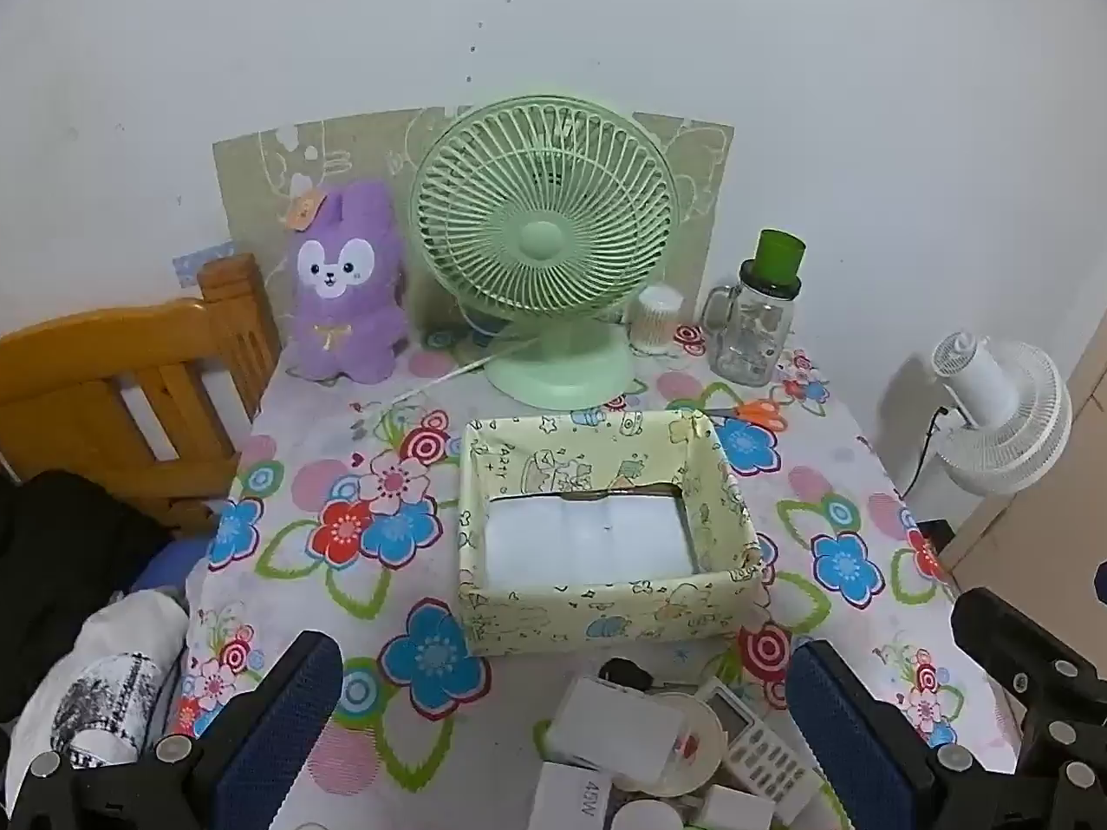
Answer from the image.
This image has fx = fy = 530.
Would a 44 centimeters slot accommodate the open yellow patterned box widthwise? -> Yes.
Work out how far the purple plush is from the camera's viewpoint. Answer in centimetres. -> Roughly 49.8 centimeters.
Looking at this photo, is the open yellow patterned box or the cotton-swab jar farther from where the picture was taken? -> The cotton-swab jar.
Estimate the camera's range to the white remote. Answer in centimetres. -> Roughly 31.9 centimeters.
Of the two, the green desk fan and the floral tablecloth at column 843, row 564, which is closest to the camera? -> The green desk fan.
